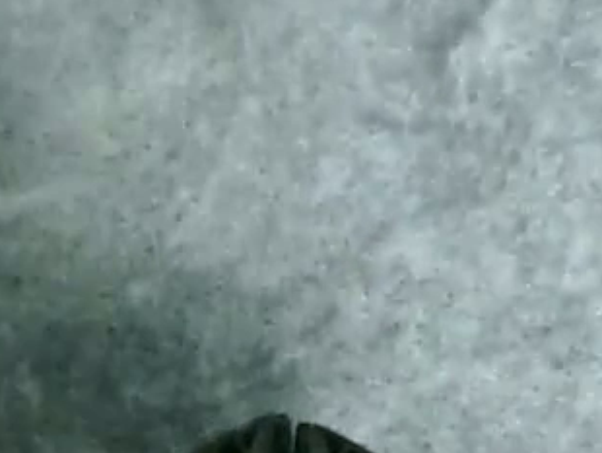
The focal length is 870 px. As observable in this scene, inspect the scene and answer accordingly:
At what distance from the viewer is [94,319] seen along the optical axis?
0.449ft

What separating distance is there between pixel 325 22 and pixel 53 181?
51 millimetres

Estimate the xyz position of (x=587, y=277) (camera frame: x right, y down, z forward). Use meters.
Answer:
(0.045, 0.008, 0.135)

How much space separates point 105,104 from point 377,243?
49 mm

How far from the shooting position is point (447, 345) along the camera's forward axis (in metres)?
0.14

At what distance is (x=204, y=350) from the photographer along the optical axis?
13.6 centimetres

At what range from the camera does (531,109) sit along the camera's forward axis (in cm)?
14.1

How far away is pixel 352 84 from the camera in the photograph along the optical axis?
0.471 ft

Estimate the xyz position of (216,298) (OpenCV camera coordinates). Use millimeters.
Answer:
(-13, 11, 137)

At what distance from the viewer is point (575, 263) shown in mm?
136

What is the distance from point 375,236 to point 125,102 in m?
0.05

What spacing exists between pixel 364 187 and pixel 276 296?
22 mm

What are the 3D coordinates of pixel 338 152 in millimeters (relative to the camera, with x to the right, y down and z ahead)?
(6, -12, 141)

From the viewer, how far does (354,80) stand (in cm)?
14.4

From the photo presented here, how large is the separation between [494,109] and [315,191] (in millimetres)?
32

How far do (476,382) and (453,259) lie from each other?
1.9 centimetres

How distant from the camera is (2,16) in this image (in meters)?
0.15

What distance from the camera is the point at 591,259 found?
0.445 feet
